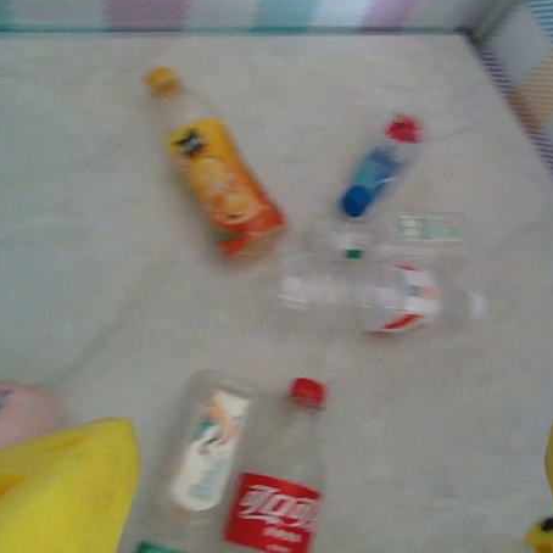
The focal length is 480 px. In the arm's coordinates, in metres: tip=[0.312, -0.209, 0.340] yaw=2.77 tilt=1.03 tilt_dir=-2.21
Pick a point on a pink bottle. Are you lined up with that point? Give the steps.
Pink bottle: pixel (0, 413)
Where the gripper would land if lowered straight down: (176, 506)
Error right in the image ~ -0.111 m
Error up in the image ~ 0.048 m
Image right, in the arm's axes = (cos(yaw), sin(yaw)) = (cos(2.77), sin(2.77)) = (-0.932, 0.363)
Image up, in the arm's axes = (-sin(yaw), cos(yaw)) = (-0.363, -0.932)
Move = error right * image right + error up * image up = -0.111 * (-0.932, 0.363) + 0.048 * (-0.363, -0.932) = (0.086, -0.085) m
Target = tip + move = (0.312, -0.209) + (0.086, -0.085) = (0.398, -0.294) m
Length of the move = sqrt(0.086**2 + (-0.085)**2) = 0.121 m
Lined up (within 0.02 m)? 0.121 >= 0.02, so no
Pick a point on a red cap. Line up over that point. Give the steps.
Red cap: pixel (306, 391)
Where the gripper would land if lowered straight down: (176, 506)
Error right in the image ~ 0.088 m
Error up in the image ~ 0.085 m
Image right, in the arm's axes = (cos(yaw), sin(yaw)) = (cos(2.77), sin(2.77)) = (-0.932, 0.363)
Image up, in the arm's axes = (-sin(yaw), cos(yaw)) = (-0.363, -0.932)
Move = error right * image right + error up * image up = 0.088 * (-0.932, 0.363) + 0.085 * (-0.363, -0.932) = (-0.113, -0.047) m
Target = tip + move = (0.312, -0.209) + (-0.113, -0.047) = (0.199, -0.256) m
Length of the move = sqrt((-0.113)**2 + (-0.047)**2) = 0.122 m
Lined up to begin with (within 0.02 m)? 0.122 >= 0.02, so no
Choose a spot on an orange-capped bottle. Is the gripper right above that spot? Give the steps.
Orange-capped bottle: pixel (246, 218)
Where the gripper would land if lowered straight down: (176, 506)
Error right in the image ~ 0.022 m
Error up in the image ~ 0.222 m
Image right, in the arm's axes = (cos(yaw), sin(yaw)) = (cos(2.77), sin(2.77)) = (-0.932, 0.363)
Image up, in the arm's axes = (-sin(yaw), cos(yaw)) = (-0.363, -0.932)
Move = error right * image right + error up * image up = 0.022 * (-0.932, 0.363) + 0.222 * (-0.363, -0.932) = (-0.101, -0.199) m
Target = tip + move = (0.312, -0.209) + (-0.101, -0.199) = (0.211, -0.408) m
Length of the move = sqrt((-0.101)**2 + (-0.199)**2) = 0.223 m
Lined up (within 0.02 m)? 0.223 >= 0.02, so no
